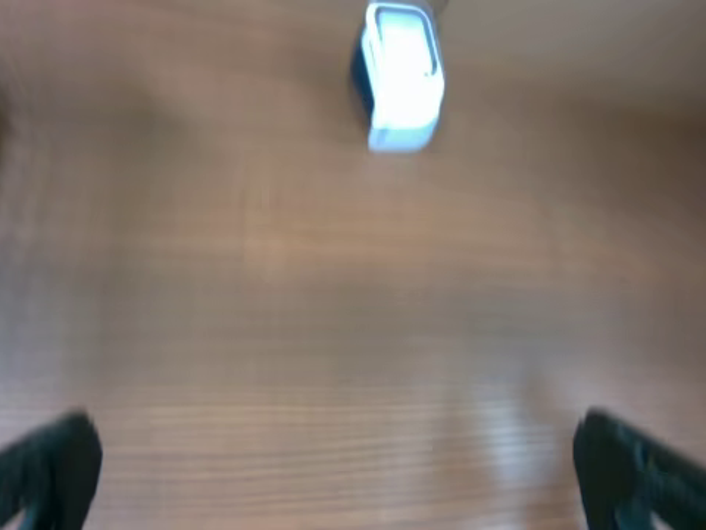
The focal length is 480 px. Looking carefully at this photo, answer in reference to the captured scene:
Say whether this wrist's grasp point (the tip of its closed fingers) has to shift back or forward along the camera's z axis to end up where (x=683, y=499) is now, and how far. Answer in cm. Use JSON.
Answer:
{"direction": "back", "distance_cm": 2.8}

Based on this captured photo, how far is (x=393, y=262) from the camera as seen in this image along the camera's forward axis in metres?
0.488

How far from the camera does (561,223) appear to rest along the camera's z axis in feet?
1.988

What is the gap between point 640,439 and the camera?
0.079 metres

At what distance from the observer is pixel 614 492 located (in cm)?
8.3

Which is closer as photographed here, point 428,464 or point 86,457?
point 86,457

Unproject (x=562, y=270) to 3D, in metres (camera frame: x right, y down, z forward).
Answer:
(0.245, 0.006, 0.565)

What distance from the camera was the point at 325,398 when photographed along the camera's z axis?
39.9 cm

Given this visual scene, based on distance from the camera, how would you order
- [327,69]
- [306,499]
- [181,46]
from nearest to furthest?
[306,499], [181,46], [327,69]

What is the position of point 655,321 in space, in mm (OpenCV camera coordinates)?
(362, 68, 578)

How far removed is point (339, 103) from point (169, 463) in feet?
1.405

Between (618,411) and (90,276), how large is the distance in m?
0.520

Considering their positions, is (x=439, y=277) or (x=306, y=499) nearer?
(x=306, y=499)

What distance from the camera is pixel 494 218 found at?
56.9cm

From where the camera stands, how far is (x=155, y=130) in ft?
1.536

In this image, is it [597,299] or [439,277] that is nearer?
[439,277]

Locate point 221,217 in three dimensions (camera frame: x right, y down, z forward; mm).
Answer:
(-124, -45, 447)

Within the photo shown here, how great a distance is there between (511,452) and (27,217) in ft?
1.524

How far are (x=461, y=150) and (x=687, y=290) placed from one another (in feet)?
1.139

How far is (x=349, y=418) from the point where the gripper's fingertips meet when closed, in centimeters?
31.6

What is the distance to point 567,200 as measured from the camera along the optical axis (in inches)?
24.87

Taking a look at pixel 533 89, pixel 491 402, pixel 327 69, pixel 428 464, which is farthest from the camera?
pixel 533 89

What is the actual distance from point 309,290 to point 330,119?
0.225 m

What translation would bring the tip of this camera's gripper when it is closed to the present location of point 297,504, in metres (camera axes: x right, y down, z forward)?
(-0.038, 0.145, 0.259)

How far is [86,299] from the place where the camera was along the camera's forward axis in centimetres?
37.0

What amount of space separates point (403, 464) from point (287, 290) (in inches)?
7.02

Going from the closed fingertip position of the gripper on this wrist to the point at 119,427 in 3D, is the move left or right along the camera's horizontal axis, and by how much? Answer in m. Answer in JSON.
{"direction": "left", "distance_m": 0.165}
